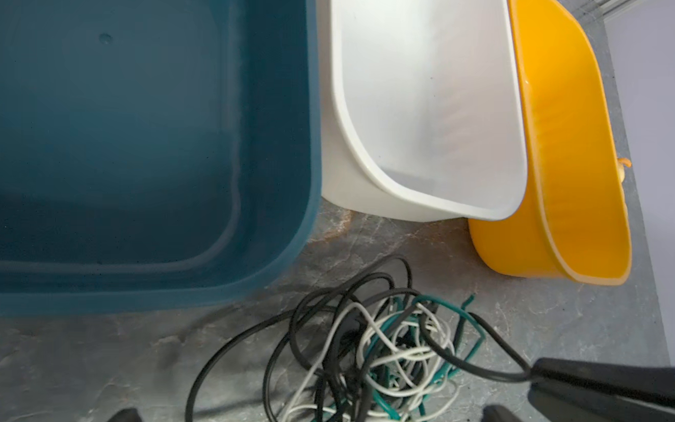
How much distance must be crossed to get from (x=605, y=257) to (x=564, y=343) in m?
0.094

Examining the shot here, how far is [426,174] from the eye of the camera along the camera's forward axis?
290 mm

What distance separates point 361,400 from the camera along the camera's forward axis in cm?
15.7

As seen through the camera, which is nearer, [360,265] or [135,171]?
[135,171]

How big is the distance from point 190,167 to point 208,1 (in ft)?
0.315

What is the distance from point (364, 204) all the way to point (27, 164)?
0.164 m

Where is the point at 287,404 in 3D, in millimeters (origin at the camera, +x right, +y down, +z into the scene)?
(-28, 99, 179)

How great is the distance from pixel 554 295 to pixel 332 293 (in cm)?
29.0

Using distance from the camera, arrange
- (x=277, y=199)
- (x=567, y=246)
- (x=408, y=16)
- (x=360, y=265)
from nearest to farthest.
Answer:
(x=277, y=199), (x=360, y=265), (x=408, y=16), (x=567, y=246)

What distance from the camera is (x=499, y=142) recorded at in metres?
0.267

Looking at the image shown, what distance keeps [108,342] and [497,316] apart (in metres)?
0.299

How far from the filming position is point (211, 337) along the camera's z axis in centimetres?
16.7

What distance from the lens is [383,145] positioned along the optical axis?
0.268 m

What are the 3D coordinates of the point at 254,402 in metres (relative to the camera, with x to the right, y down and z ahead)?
(-0.044, 0.094, 0.172)

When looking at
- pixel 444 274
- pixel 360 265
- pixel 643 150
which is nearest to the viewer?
pixel 360 265

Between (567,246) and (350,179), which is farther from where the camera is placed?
(567,246)

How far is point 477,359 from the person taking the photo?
0.285 metres

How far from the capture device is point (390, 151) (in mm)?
271

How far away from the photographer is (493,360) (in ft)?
0.976

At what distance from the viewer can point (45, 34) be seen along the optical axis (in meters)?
0.148

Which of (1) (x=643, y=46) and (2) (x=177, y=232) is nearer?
(2) (x=177, y=232)

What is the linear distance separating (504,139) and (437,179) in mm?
54

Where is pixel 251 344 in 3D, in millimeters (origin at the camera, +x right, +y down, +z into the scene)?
(-47, 67, 178)
